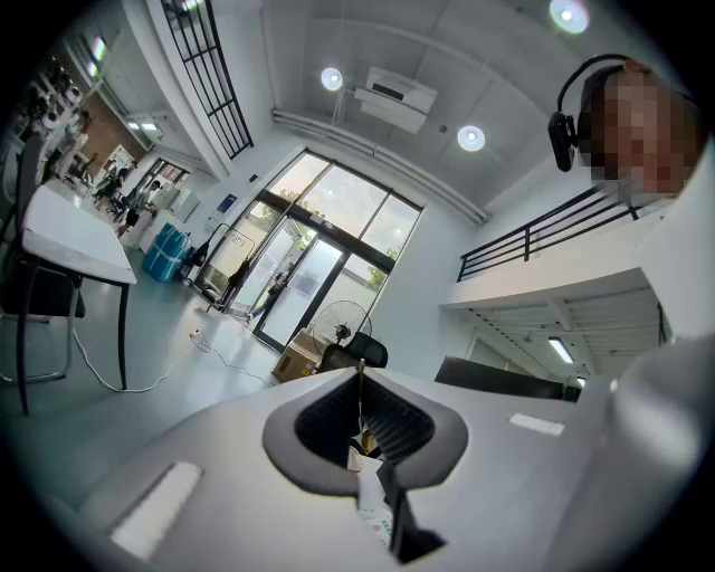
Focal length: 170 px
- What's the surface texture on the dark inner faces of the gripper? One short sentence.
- They have a fine, repeating textured pattern of small raised bumps or ridges.
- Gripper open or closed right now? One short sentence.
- It looks closed or nearly closed, with the fingertips meeting at the far end.
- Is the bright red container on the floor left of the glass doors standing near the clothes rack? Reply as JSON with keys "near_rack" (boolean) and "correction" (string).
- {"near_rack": true, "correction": "The container is blue, not red."}
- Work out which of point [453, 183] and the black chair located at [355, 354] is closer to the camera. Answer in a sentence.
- From the camera's viewpoint, the closer of point [453, 183] and the black chair located at [355, 354] is the black chair located at [355, 354].
